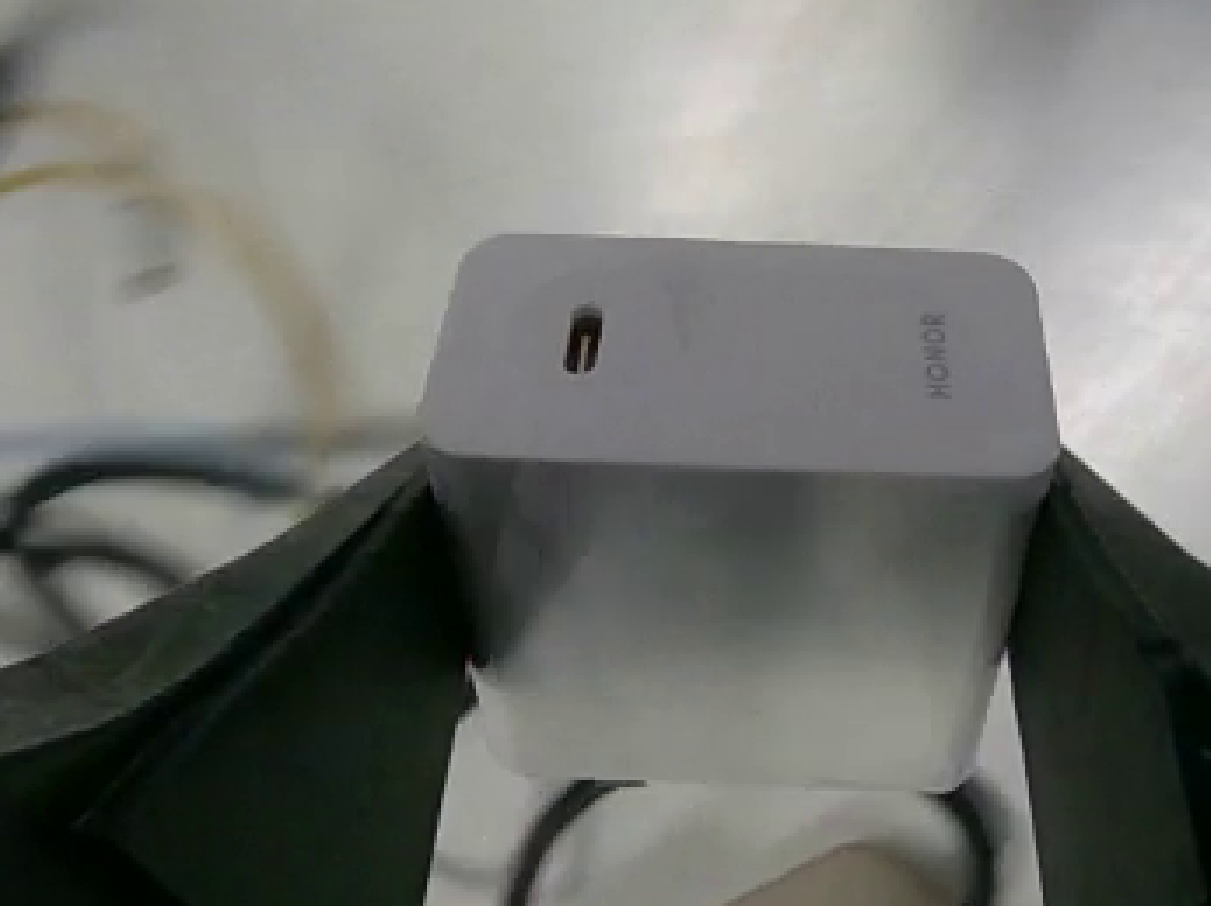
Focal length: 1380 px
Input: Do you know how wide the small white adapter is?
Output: About 5.1 cm.
